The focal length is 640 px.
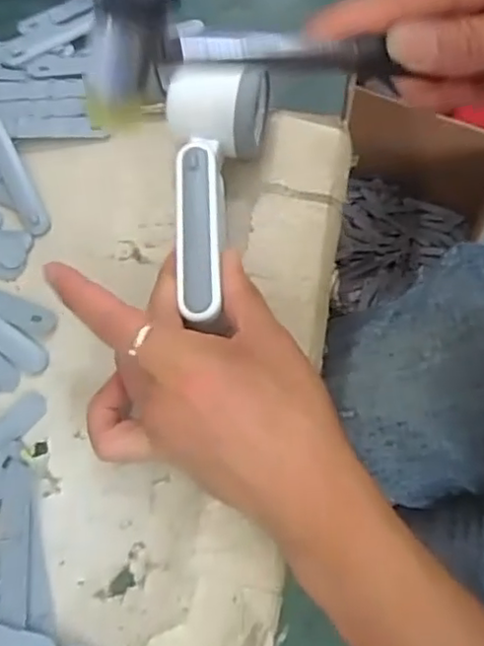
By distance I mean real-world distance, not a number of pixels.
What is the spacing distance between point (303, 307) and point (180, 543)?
13.9 cm

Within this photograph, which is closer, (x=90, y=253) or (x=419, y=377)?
(x=90, y=253)

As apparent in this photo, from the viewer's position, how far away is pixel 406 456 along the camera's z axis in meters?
0.443

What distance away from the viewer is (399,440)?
1.440ft

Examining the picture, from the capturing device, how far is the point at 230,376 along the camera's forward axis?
11.40 inches

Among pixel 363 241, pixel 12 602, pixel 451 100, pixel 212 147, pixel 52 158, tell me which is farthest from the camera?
pixel 363 241

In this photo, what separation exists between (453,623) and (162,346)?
6.30 inches

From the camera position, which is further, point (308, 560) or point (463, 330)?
point (463, 330)

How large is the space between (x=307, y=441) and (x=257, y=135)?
19.3 centimetres

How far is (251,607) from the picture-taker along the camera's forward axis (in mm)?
325

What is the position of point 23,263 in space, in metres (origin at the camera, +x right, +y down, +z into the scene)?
(-0.132, -0.037, 0.383)

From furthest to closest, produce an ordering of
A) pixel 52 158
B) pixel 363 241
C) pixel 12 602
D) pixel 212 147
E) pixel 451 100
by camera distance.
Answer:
pixel 363 241, pixel 52 158, pixel 212 147, pixel 12 602, pixel 451 100

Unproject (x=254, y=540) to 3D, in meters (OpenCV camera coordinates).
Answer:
(0.006, 0.104, 0.335)

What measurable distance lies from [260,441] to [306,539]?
45mm

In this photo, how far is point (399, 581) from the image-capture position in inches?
11.11

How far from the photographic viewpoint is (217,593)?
326 mm

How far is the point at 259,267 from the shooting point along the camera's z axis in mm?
379

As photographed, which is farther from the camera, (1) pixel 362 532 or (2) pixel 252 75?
(2) pixel 252 75

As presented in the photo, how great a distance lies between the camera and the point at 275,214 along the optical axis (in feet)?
1.269

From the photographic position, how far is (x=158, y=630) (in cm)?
32.2

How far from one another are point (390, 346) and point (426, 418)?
52 mm

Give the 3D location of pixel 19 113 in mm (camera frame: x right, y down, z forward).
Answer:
(-148, -139, 407)
